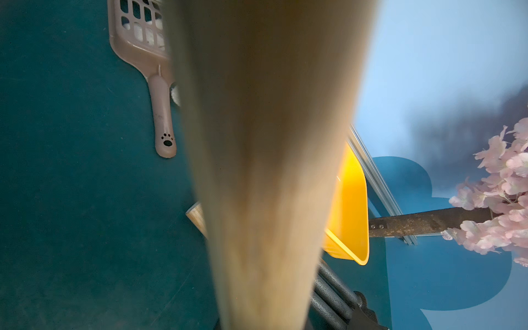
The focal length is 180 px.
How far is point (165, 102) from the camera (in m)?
0.204
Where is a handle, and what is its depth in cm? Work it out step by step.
Pixel: (158, 86)
Edge pixels: (157, 74), (167, 157)
Size in the image = √((167 − 157)² + (157 − 74)²) = 84 px
Actual size ≈ 8.8 cm
Depth = focal length × actual size / size in the image = 180 × 8.8 / 84 = 18.9 cm
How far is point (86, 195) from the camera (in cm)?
15.3
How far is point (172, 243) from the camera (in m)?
0.191
